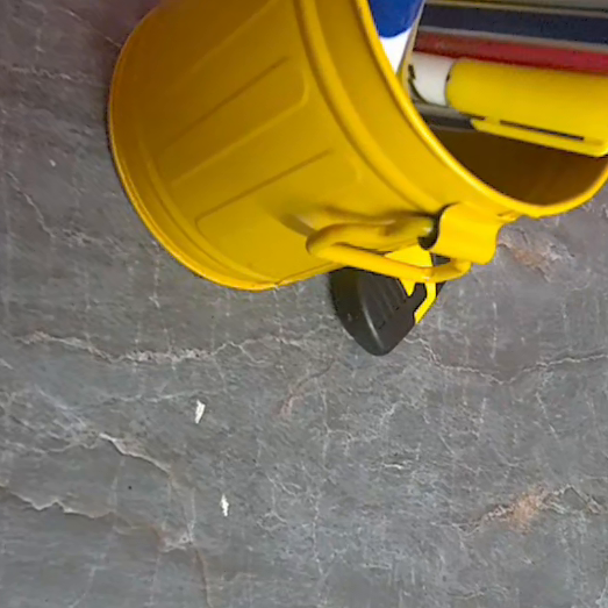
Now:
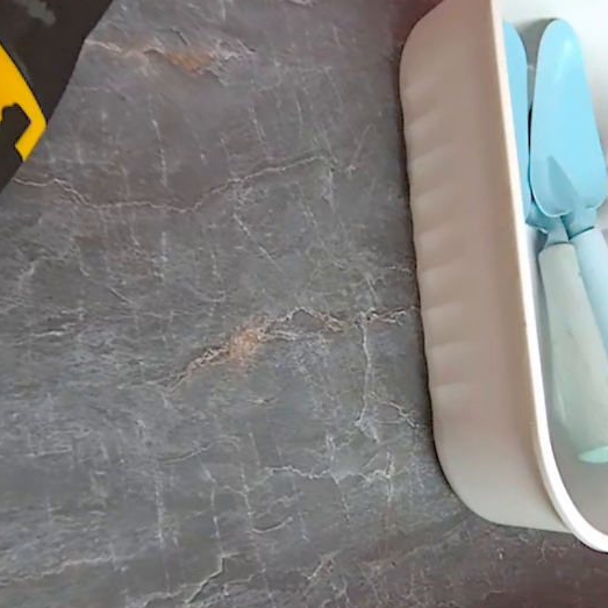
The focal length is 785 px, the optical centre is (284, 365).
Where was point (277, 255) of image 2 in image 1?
[561, 435]
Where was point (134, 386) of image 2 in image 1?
[442, 525]
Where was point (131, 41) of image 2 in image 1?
hidden
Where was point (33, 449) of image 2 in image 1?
[366, 560]
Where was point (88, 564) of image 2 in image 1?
out of view
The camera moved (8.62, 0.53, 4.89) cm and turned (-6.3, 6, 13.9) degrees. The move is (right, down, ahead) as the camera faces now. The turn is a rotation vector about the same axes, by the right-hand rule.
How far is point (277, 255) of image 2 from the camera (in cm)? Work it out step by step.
Same point in image 1: (561, 435)
Lens distortion: small, but non-square pixels can throw off triangulation
Depth ~ 30.4 cm
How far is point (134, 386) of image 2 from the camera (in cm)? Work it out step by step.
Same point in image 1: (442, 525)
Lens distortion: small, but non-square pixels can throw off triangulation
Depth ~ 25.9 cm
